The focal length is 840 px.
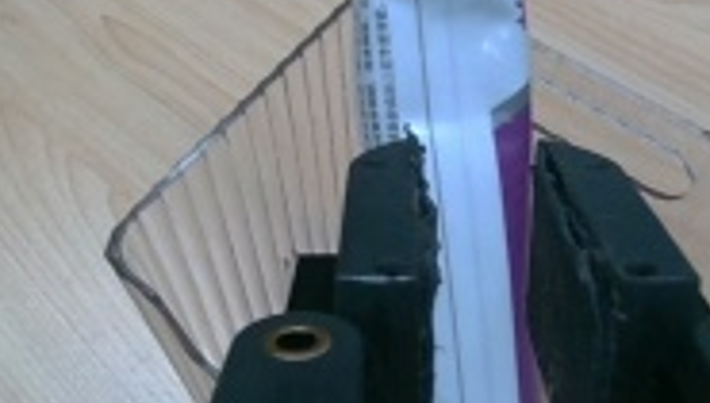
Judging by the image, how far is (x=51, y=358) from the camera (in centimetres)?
26.1

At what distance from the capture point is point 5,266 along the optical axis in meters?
0.280

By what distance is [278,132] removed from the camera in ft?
0.595

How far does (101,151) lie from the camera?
1.007 ft

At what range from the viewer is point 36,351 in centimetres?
26.3

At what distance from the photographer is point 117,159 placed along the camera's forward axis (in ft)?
1.001

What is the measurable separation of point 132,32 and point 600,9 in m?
0.196

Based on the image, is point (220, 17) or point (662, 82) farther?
point (220, 17)

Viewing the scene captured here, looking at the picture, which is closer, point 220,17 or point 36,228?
point 36,228

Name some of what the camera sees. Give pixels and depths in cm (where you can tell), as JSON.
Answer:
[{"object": "tube", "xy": [450, 82]}, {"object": "container", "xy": [228, 197], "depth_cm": 17.8}]

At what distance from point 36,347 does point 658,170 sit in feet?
0.629

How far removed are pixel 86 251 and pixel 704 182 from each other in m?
0.199

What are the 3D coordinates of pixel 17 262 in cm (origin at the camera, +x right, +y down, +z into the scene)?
(-11.0, 2.0, 28.1)

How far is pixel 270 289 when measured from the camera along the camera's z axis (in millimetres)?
208

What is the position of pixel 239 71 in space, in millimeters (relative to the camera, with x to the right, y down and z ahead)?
(-45, -52, 330)

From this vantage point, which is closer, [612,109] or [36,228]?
[612,109]

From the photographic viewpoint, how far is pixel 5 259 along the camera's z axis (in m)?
0.281

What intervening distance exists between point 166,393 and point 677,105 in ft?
0.700
